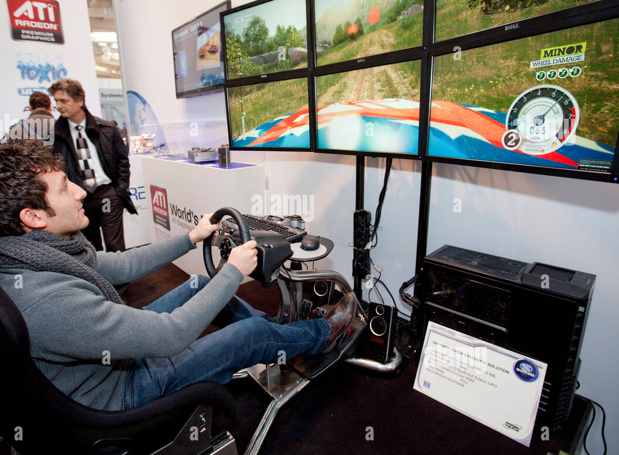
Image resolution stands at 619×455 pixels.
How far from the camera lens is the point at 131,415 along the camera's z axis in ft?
2.77

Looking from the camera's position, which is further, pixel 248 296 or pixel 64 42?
pixel 64 42

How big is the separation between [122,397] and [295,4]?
202cm

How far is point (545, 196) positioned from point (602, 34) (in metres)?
0.71

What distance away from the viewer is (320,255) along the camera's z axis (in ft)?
6.25

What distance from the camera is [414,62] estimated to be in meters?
1.61

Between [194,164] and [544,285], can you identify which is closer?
[544,285]

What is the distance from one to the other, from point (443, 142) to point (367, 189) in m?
0.86

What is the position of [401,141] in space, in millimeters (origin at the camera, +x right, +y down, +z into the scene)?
(428, -408, 1755)

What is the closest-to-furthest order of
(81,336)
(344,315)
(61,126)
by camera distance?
(81,336)
(344,315)
(61,126)

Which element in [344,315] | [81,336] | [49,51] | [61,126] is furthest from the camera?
[49,51]

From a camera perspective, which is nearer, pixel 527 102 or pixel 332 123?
pixel 527 102

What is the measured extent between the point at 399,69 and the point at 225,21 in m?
1.32

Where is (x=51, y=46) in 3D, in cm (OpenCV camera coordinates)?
(-308, -216, 410)

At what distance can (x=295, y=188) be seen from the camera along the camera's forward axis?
2939mm

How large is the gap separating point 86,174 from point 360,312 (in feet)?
7.78

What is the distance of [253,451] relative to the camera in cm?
143

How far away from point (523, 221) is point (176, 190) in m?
2.66

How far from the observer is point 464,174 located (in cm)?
194

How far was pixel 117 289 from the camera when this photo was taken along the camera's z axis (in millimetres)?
2994

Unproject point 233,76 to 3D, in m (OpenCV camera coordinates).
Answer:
(-0.51, -1.00, 2.37)

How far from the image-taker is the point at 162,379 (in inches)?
42.6

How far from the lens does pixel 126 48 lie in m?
5.11
